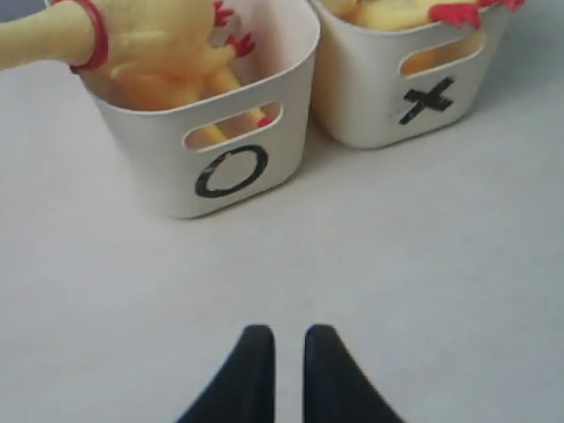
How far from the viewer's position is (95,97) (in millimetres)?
402

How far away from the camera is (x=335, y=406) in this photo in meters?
0.085

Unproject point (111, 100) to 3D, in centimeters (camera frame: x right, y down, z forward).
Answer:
(-12.5, -8.2, 42.7)

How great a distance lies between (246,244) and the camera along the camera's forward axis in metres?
0.504

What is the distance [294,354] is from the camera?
0.445 meters

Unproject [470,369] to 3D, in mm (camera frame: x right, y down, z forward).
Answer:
(141, 118, 434)

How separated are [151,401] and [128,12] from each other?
0.278 m

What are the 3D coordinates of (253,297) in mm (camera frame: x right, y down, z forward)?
(-23, 70, 475)

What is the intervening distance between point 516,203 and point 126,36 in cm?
35.9

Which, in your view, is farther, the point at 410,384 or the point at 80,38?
the point at 410,384

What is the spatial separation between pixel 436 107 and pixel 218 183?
20.8cm

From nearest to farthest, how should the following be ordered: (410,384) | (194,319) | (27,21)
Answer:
(27,21), (410,384), (194,319)

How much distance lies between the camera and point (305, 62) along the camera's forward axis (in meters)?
0.413

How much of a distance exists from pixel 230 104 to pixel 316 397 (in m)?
0.329

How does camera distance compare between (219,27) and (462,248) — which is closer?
(462,248)

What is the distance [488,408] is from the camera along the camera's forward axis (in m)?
0.418

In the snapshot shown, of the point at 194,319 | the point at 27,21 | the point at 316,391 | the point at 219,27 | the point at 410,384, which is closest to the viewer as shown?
the point at 316,391

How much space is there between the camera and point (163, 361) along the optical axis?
444 millimetres

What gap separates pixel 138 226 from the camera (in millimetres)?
517

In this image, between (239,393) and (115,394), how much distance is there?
378 mm

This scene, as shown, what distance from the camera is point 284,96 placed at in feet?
1.385

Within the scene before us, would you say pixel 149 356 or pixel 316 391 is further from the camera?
pixel 149 356

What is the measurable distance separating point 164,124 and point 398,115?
0.214 metres
